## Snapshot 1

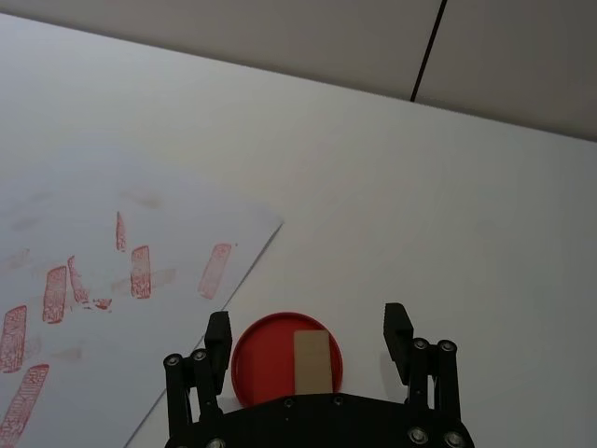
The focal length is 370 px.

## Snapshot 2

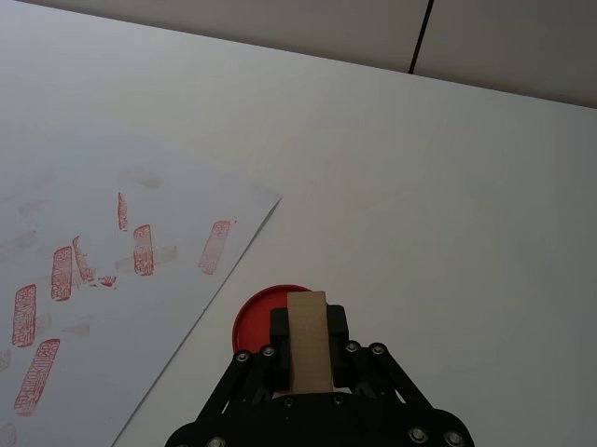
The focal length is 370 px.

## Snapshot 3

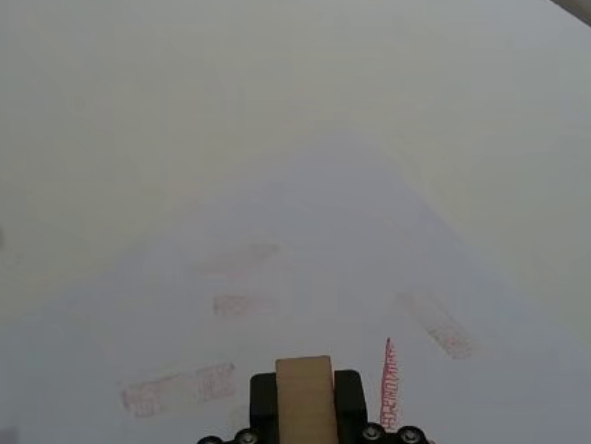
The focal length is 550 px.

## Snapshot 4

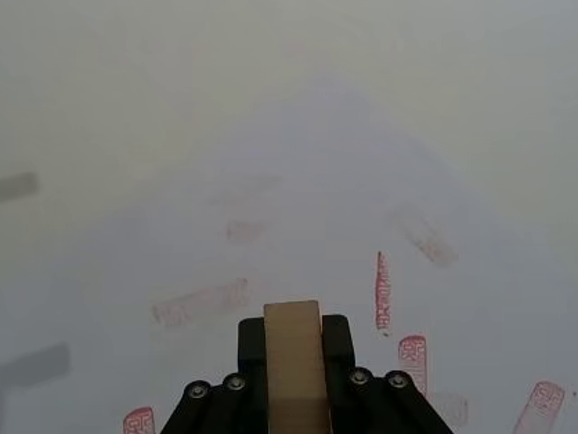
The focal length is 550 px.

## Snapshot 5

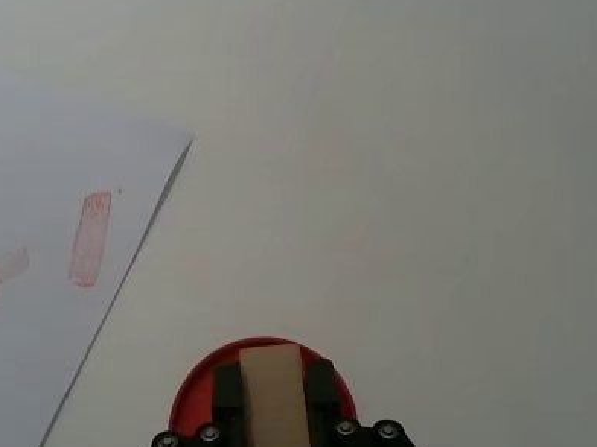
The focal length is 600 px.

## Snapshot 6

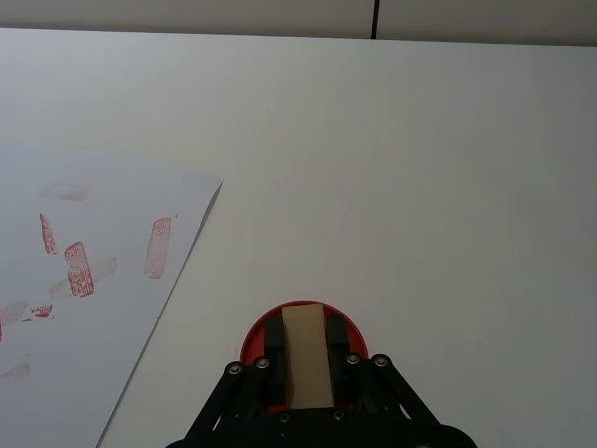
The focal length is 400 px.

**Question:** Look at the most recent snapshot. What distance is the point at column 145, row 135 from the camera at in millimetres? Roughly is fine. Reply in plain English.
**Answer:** Maybe 306 mm.

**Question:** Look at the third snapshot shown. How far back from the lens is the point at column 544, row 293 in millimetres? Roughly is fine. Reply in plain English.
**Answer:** I'd estimate 231 mm.

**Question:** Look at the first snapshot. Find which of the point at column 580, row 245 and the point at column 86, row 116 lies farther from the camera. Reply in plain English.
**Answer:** The point at column 86, row 116 lies farther out.

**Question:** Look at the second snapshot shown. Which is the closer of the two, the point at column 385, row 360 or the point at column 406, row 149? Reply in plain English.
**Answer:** I'd say the point at column 385, row 360.

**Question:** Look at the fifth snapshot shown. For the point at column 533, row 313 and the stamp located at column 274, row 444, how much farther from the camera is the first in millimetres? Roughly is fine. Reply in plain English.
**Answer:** 76 mm more distance.

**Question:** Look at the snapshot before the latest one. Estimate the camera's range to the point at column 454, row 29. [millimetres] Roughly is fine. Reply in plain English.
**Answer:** Somewhere near 296 mm.

